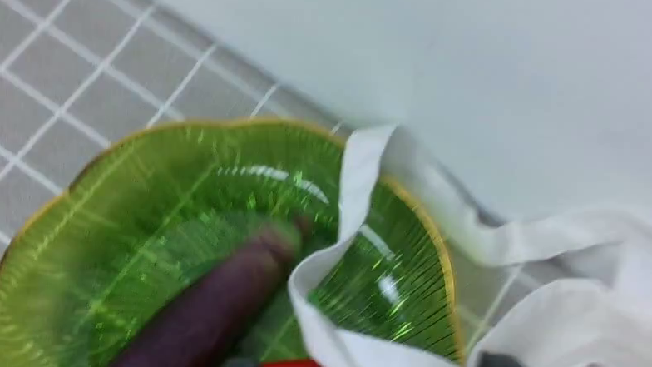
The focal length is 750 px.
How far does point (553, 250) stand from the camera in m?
0.421

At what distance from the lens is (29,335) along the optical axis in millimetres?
393

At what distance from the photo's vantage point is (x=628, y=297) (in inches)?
15.63

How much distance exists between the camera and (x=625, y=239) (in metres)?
0.381

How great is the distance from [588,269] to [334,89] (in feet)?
0.588

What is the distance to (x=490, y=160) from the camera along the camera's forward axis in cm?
38.8

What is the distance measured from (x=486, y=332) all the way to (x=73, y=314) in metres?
0.229

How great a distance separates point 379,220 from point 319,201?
0.037 meters

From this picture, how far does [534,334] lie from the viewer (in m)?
0.407

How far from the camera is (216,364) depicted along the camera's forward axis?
1.307 ft

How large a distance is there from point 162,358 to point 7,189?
0.454 ft

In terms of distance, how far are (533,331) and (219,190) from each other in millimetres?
194

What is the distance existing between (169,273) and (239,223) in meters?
0.049

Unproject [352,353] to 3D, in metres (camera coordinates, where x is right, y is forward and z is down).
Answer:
(0.013, 0.362, 0.082)

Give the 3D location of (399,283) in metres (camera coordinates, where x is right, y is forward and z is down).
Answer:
(0.042, 0.431, 0.057)

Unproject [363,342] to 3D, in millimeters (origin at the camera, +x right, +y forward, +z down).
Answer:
(19, 366, 78)

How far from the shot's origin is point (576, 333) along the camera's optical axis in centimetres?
40.1

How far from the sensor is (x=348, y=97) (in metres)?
0.424
